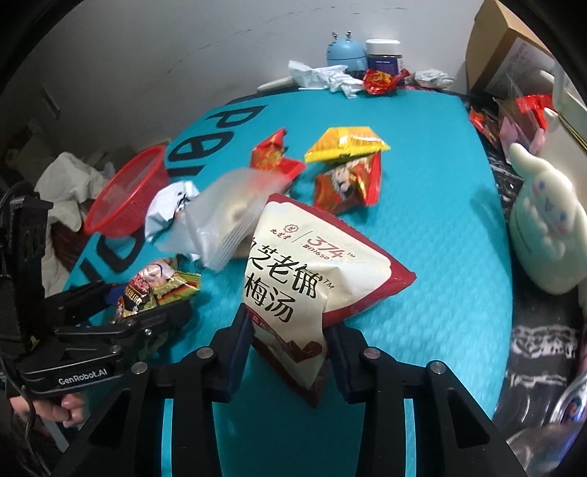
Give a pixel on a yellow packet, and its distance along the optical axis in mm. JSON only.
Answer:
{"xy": [349, 145], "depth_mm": 175}

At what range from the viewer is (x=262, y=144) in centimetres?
18.5

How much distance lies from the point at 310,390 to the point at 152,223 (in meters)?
0.23

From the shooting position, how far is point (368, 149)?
168 millimetres

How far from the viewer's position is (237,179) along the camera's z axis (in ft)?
0.50

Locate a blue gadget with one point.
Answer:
[347, 51]

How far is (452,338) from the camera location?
100mm

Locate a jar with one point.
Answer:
[383,53]

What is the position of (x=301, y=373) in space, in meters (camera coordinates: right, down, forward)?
(0.006, 0.059, 0.098)

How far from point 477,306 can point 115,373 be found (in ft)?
0.71

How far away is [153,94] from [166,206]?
76.2 centimetres

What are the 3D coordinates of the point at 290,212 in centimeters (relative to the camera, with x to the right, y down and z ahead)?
(0.0, -2.1, 12.5)

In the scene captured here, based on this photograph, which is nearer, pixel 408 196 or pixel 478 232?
pixel 478 232

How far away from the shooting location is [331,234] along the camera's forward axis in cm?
10.7

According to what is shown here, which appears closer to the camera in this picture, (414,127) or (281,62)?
(414,127)

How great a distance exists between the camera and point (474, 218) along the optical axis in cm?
13.2

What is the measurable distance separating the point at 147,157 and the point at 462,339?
46.4cm

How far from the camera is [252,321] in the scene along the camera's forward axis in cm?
10.5

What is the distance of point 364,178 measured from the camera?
15.0 cm

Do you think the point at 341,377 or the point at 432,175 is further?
the point at 432,175
